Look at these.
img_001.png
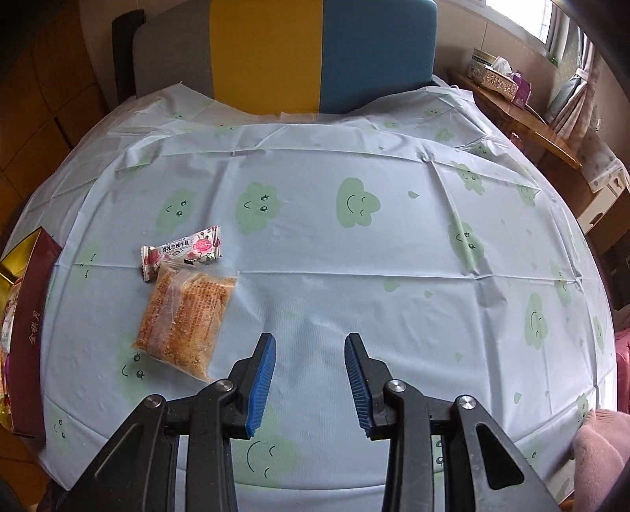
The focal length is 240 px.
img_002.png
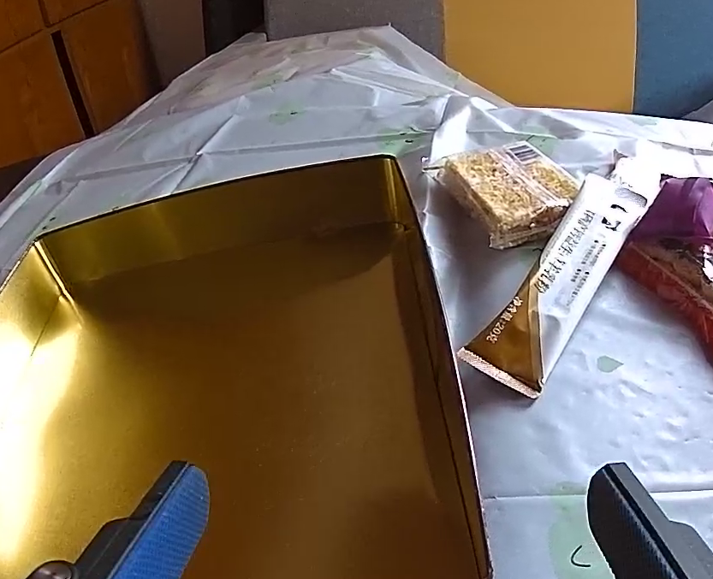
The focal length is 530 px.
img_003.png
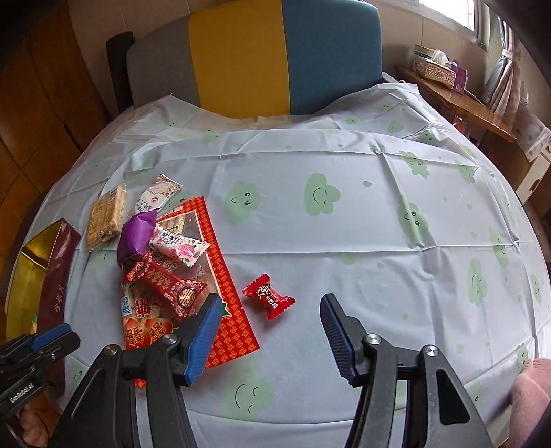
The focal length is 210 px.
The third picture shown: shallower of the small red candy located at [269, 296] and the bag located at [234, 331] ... bag
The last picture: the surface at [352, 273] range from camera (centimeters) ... 19.6
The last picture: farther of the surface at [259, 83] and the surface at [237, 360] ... surface at [259, 83]
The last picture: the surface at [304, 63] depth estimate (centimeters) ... 56.5
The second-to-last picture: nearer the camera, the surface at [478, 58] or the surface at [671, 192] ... surface at [671, 192]
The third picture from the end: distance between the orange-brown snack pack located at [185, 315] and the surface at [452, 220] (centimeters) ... 26.4
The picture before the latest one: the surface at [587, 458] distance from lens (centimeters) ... 20.1
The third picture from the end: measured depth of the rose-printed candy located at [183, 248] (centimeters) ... 18.7
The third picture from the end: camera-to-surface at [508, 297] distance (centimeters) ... 18.0
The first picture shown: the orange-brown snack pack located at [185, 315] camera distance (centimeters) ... 15.3
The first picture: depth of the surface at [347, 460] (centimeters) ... 12.6
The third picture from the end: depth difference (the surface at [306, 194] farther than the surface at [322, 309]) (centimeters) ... 5.4
